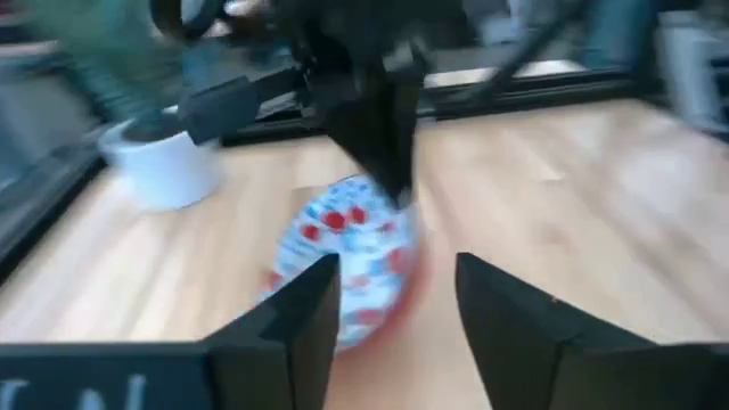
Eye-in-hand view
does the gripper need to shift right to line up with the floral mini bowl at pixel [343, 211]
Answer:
Nope
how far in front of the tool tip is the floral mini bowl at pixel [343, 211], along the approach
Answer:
Approximately 10.2 cm
